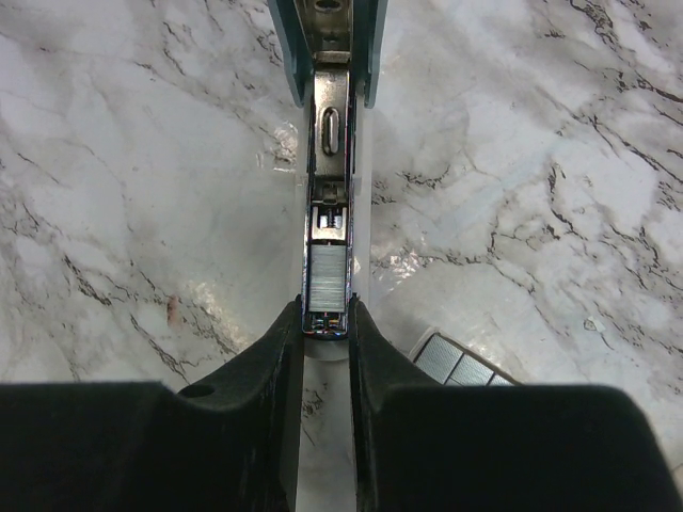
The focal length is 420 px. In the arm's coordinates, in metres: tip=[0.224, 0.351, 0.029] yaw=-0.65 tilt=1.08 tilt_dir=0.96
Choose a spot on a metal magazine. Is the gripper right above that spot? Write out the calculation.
Metal magazine: at (328, 204)
Going straight down, the gripper lands at: (327, 313)
Error right in the picture ≈ 0.002 m
Error up in the picture ≈ 0.035 m
Picture right, in the arm's axes = (cos(yaw), sin(yaw)) = (cos(-0.65), sin(-0.65)) = (0.796, -0.605)
Picture up, in the arm's axes = (-sin(yaw), cos(yaw)) = (0.605, 0.796)
Move = error right × picture right + error up × picture up = 0.002 × (0.796, -0.605) + 0.035 × (0.605, 0.796) = (0.023, 0.027) m
New position = tip + move = (0.224, 0.351) + (0.023, 0.027) = (0.247, 0.378) m
Length of the move = √(0.023² + 0.027²) = 0.035 m
Lined up (within 0.02 m)? 0.035 ≥ 0.02, so no
